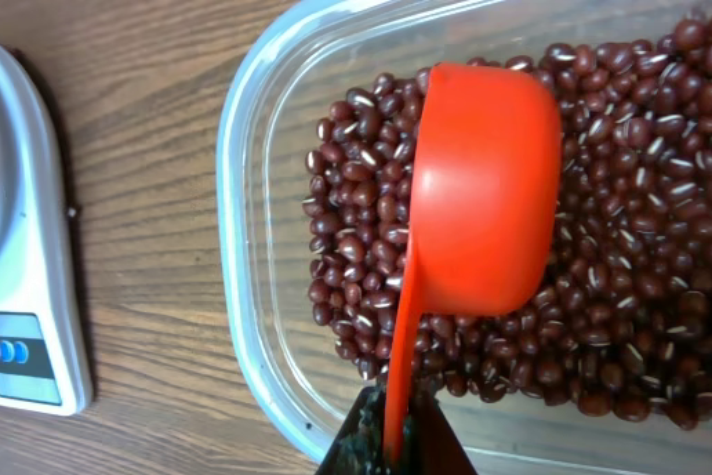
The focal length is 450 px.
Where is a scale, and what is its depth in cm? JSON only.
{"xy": [29, 366], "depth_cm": 25.4}
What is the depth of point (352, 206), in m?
0.133
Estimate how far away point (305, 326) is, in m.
0.199
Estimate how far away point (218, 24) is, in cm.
20.5
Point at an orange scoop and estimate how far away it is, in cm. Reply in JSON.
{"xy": [489, 137], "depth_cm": 8.8}
